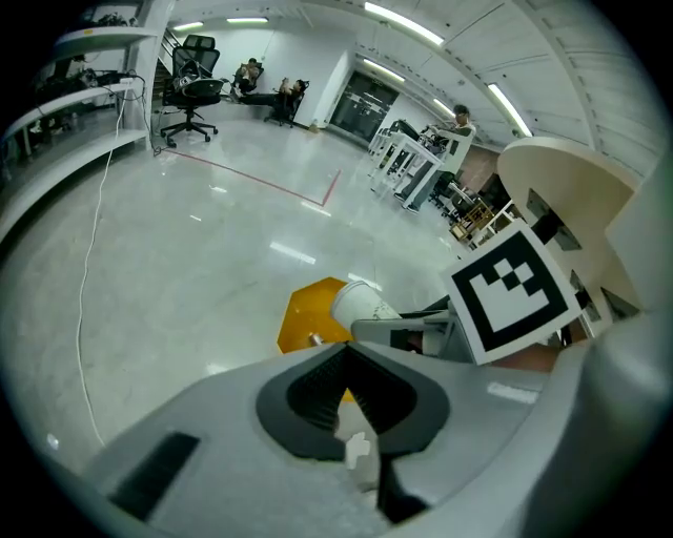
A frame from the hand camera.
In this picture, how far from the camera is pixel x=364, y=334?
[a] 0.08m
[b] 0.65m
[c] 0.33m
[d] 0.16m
[d] 0.16m
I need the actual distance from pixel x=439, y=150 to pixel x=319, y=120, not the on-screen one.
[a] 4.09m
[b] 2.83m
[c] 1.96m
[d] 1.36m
[a] 4.09m
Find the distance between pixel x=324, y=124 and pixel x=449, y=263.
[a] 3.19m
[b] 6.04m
[b] 6.04m
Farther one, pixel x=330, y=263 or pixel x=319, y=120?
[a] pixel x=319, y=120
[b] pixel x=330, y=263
[a] pixel x=319, y=120
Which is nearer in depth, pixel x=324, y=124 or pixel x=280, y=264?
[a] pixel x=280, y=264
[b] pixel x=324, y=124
[a] pixel x=280, y=264
